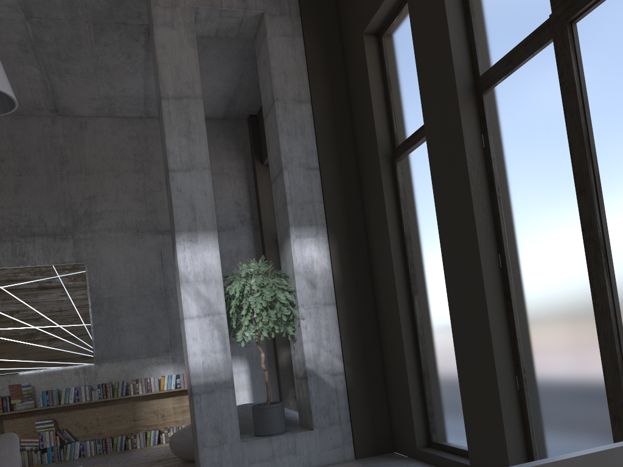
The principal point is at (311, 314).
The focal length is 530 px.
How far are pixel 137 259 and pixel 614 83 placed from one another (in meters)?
6.89

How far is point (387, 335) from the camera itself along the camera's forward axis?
18.0 ft

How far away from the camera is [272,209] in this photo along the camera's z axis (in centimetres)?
883

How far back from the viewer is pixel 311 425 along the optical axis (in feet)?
17.7

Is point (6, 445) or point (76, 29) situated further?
point (76, 29)

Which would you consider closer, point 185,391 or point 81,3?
point 81,3

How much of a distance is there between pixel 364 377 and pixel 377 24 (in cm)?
353

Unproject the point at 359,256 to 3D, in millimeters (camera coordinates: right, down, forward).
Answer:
(514, -606, 5675)

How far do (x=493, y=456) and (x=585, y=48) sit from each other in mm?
2772

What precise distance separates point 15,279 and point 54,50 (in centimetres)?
318

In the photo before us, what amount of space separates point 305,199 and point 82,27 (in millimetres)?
3331

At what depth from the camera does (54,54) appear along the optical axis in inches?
257

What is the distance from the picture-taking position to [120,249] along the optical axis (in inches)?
323

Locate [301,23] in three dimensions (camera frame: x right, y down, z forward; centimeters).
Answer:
(-11, -312, 573)

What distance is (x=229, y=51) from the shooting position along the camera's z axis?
6943mm

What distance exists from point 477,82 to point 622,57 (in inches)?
49.2

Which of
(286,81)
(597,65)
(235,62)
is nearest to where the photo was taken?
(597,65)

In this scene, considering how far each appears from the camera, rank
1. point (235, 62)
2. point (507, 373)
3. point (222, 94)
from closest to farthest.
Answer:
1. point (507, 373)
2. point (235, 62)
3. point (222, 94)

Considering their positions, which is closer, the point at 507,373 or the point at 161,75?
the point at 507,373

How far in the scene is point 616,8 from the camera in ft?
9.52

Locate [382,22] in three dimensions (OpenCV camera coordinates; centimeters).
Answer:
(69, -286, 522)

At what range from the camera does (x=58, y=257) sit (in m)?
7.93

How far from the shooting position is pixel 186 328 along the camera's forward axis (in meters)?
5.07
